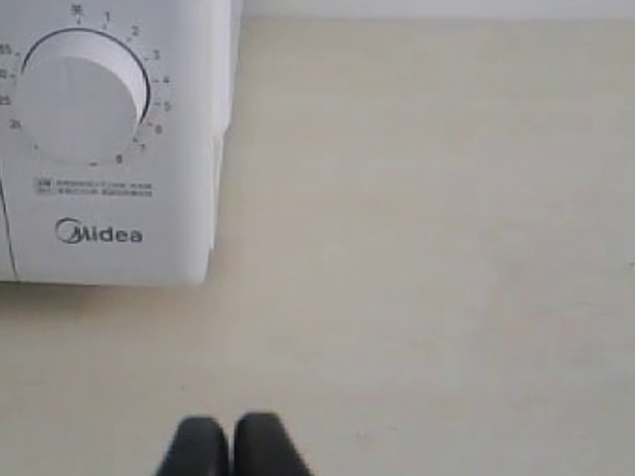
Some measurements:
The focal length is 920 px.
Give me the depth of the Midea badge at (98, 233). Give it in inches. It's about 14.2 inches away.
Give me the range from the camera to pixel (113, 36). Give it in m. Estimated at 0.312 metres.
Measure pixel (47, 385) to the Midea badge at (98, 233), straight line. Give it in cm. The distance is about 6.3 centimetres.
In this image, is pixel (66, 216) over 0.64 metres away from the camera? No
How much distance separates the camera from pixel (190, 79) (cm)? Its depth is about 32.5 centimetres.
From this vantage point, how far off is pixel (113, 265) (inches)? Close to 14.6 inches.
